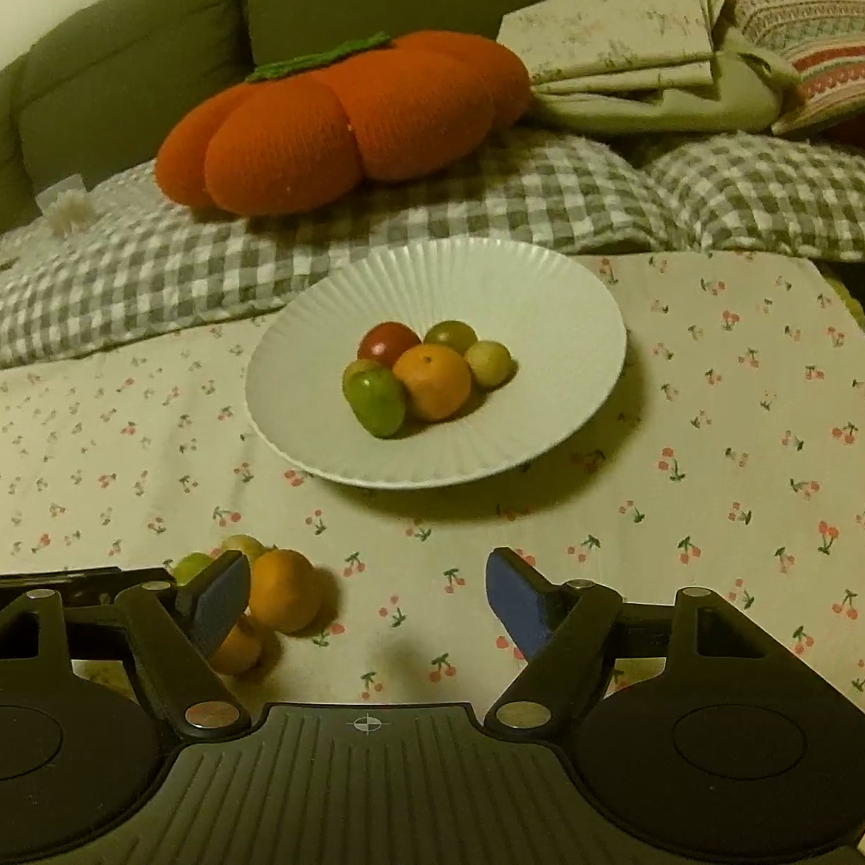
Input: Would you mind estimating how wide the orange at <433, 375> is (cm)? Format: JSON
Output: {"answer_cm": 3.5}
